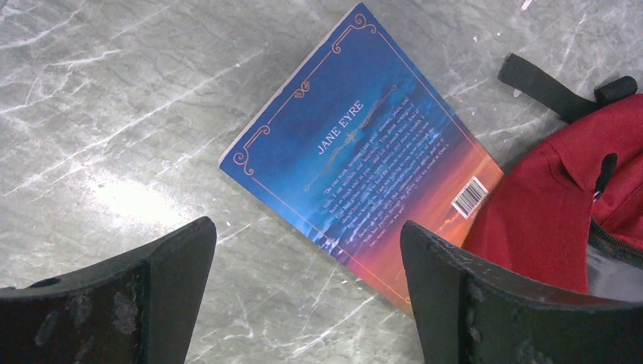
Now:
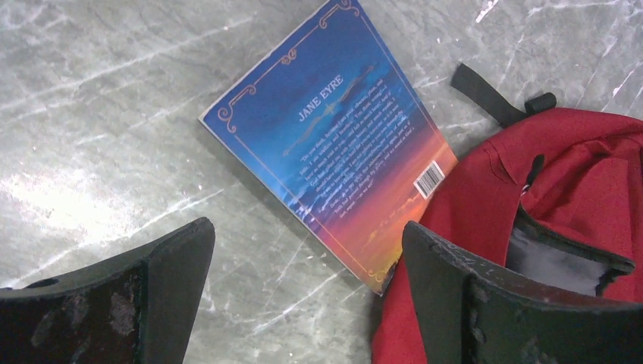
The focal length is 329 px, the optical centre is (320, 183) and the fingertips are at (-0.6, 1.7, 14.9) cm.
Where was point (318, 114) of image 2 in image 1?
[338, 145]
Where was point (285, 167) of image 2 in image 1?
[307, 202]
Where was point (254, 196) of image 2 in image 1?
[282, 227]
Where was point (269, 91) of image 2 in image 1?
[284, 128]
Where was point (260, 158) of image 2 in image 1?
[280, 197]
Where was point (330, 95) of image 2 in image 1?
[350, 122]
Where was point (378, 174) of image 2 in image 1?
[410, 198]
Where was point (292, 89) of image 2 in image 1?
[308, 122]
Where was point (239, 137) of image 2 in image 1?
[257, 179]
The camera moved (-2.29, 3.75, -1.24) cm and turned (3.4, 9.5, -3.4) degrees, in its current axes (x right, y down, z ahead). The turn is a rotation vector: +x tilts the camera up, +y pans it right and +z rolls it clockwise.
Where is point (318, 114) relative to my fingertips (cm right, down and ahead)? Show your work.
Same point in image 1: (338, 145)
Lens distortion: small
With the camera's turn undone = (338, 145) rotated by (-3.4, -9.5, 3.4) degrees = (285, 164)
Disparity in y = 164 - 114 = 50 px
Pixels from centre = 164 - 183 = -19 px
Depth = (focal length * move down - pixels from centre * move ahead) / disparity = (329 * 3.75 - (-19) * (-1.24)) / 50 = (1233.75 - 23.56) / 50 = 1210.19 / 50 = 24.2 cm
Right of the camera = (x - centre x) * depth / focal length = (318 - 320) * 24.2 / 329 = -0.1 cm
Down from the camera = (y - centre y) * depth / focal length = (114 - 183) * 24.2 / 329 = -5.1 cm
Offset = (right, down, depth) - fingertips = (-0.1, -5.1, 24.2) - (-0.6, 1.7, 14.9) = (0.5, -6.8, 9.3) cm
Between the fingers? no
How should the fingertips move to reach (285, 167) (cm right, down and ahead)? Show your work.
Same point in image 1: (307, 202)
Lens distortion: small
With the camera's turn undone = (307, 202) rotated by (-3.4, -9.5, 3.4) degrees = (250, 220)
Disparity in y = 220 - 167 = 53 px
Pixels from centre = 220 - 183 = 37 px
Depth = (focal length * move down - pixels from centre * move ahead) / disparity = (329 * 3.75 - 37 * (-1.24)) / 53 = (1233.75 - (-45.88)) / 53 = 1279.63 / 53 = 24.1 cm
Right of the camera = (x - centre x) * depth / focal length = (285 - 320) * 24.1 / 329 = -2.6 cm
Down from the camera = (y - centre y) * depth / focal length = (167 - 183) * 24.1 / 329 = -1.2 cm
Offset = (right, down, depth) - fingertips = (-2.6, -1.2, 24.1) - (-0.6, 1.7, 14.9) = (-2.0, -2.9, 9.2) cm
Between the fingers? no
